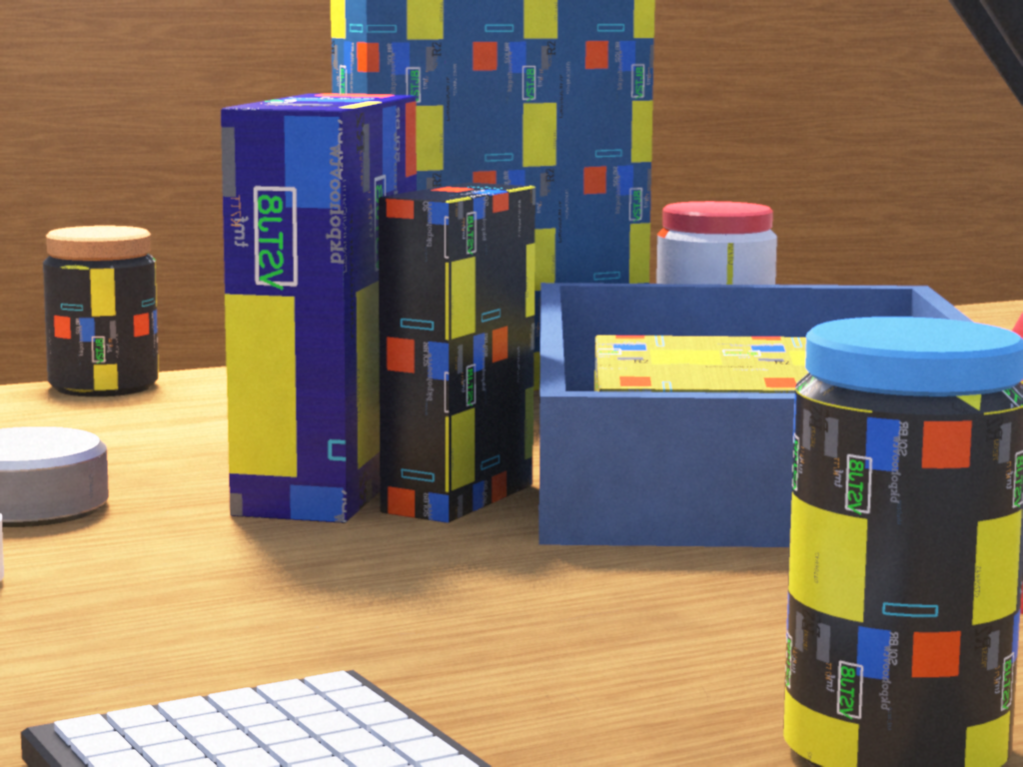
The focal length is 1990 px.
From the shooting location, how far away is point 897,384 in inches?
25.73

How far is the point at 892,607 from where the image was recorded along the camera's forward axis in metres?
0.67

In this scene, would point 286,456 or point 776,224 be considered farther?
point 776,224

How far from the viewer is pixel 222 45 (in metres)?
4.04

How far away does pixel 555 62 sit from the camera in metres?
1.32

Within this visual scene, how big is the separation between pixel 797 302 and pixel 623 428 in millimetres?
390

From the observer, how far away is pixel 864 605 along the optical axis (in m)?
0.67

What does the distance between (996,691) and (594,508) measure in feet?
1.07

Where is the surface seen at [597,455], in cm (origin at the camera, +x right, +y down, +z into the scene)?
(4.2, 3.5, 97.3)

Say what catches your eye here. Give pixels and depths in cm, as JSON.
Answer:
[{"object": "box", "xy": [307, 297], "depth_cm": 99.9}]

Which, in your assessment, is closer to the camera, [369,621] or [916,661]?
[916,661]

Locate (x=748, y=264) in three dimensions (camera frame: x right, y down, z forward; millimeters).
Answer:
(166, -83, 1387)

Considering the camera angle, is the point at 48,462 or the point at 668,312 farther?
the point at 668,312

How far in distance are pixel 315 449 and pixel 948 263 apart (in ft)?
11.84

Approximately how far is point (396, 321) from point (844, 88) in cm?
345.1

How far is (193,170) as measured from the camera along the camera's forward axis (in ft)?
13.38

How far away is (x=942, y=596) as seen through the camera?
0.66 metres

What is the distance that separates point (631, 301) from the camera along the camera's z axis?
132.9 cm
